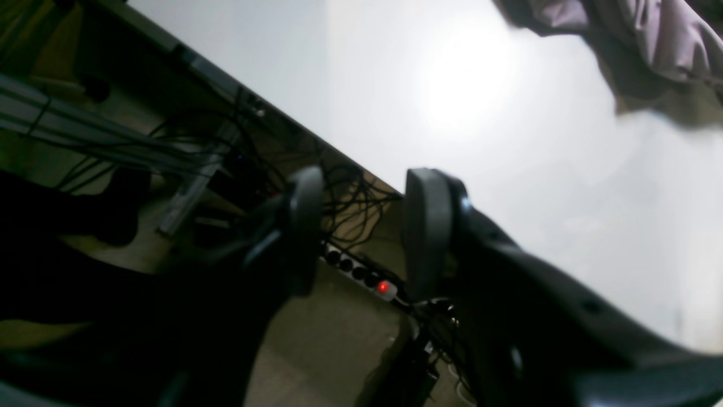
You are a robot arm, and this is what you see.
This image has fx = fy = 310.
The t-shirt at column 649, row 39: less than 5 inches from camera?
no

The spot at pixel column 664, row 246: less than 18 inches from camera?
yes

The spot at pixel column 151, row 236: less than 60 inches from camera?
yes

The spot at pixel column 505, row 185: less than 13 inches from camera?
yes

